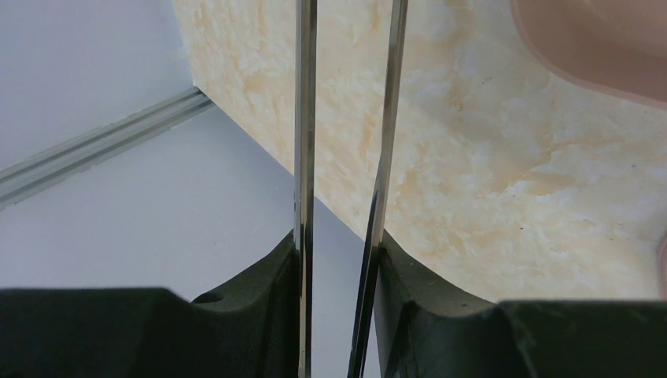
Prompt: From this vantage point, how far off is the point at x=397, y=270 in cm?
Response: 9.4 centimeters.

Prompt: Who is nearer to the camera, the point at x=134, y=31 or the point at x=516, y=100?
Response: The point at x=516, y=100.

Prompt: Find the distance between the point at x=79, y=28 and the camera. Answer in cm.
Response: 38.7 centimeters.

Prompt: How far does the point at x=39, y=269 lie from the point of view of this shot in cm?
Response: 39.3 centimeters.

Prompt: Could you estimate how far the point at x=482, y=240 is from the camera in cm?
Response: 25.7 centimeters.

